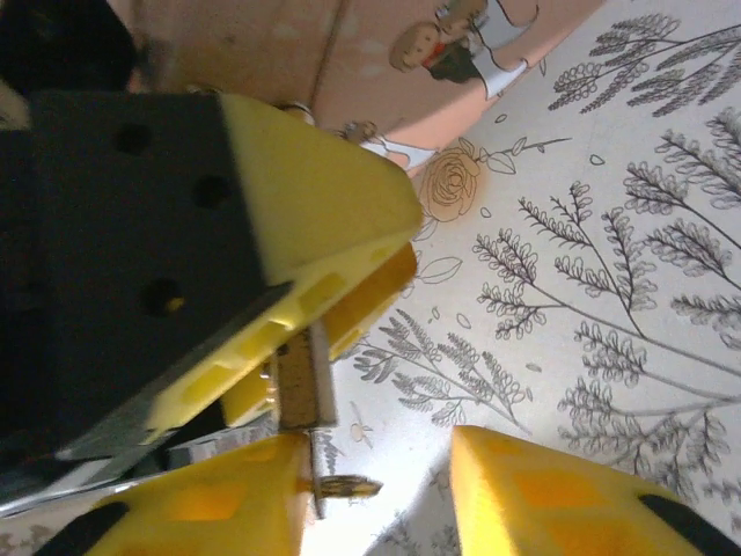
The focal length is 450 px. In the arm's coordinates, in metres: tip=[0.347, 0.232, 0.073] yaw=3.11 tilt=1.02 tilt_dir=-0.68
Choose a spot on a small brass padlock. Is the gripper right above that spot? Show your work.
Small brass padlock: at (303, 377)
Going straight down, the gripper lands at: (545, 411)
Offset right in the image ≈ 0.000 m
Offset up in the image ≈ 0.016 m
Image right, in the arm's axes = (cos(yaw), sin(yaw)) = (cos(3.11), sin(3.11)) = (-1.000, 0.032)
Image up, in the arm's axes = (-sin(yaw), cos(yaw)) = (-0.032, -1.000)
Move = offset right * image right + offset up * image up = 0.000 * (-1.000, 0.032) + 0.016 * (-0.032, -1.000) = (-0.001, -0.016) m
New position = tip + move = (0.347, 0.232) + (-0.001, -0.016) = (0.346, 0.216) m
Distance to move = sqrt((-0.001)^2 + (-0.016)^2) = 0.016 m
Lined up (within 0.02 m)? 0.016 < 0.02, so yes
